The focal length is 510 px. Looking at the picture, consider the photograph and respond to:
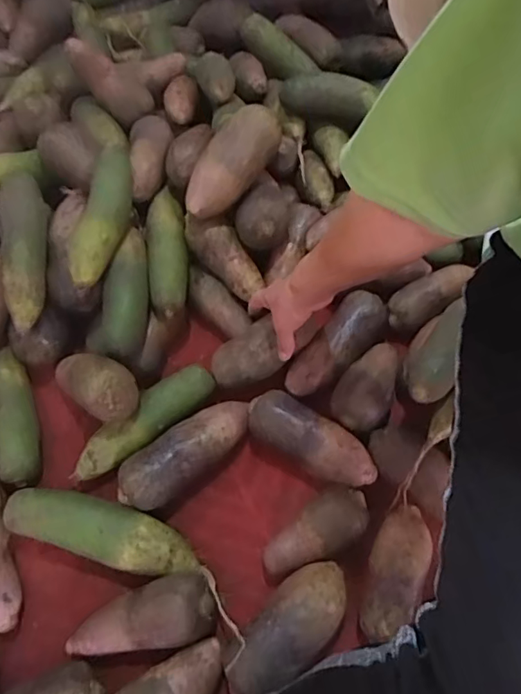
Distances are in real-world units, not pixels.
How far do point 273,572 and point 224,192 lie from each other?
0.47 metres

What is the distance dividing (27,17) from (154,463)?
93.2cm

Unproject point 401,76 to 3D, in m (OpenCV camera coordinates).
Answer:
(0.070, -0.133, 0.262)

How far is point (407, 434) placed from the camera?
1.988ft

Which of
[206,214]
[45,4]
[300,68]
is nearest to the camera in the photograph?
[206,214]

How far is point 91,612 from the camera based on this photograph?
579 mm

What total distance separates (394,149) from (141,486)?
453mm

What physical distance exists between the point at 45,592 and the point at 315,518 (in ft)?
1.09

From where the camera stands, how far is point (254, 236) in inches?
27.23

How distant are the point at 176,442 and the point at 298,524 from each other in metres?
0.17

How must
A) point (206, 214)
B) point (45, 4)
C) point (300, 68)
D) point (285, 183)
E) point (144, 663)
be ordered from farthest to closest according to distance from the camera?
point (45, 4) > point (300, 68) > point (285, 183) > point (206, 214) > point (144, 663)

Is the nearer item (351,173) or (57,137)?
(351,173)

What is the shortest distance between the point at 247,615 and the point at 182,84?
2.474 feet

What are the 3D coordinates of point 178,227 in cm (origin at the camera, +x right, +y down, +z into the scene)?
(-10.9, -15.8, 71.2)

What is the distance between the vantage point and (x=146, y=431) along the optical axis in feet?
2.11

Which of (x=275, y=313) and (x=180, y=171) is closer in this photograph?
(x=275, y=313)

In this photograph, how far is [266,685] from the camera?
0.48 metres

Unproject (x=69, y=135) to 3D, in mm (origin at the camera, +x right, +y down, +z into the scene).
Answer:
(-250, -275, 713)

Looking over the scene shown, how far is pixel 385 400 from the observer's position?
62.2 cm

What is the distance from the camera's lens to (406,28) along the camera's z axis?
2.629ft

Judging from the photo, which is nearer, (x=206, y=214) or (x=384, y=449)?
(x=384, y=449)

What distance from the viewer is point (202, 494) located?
642 mm

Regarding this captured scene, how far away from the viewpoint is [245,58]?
0.87m
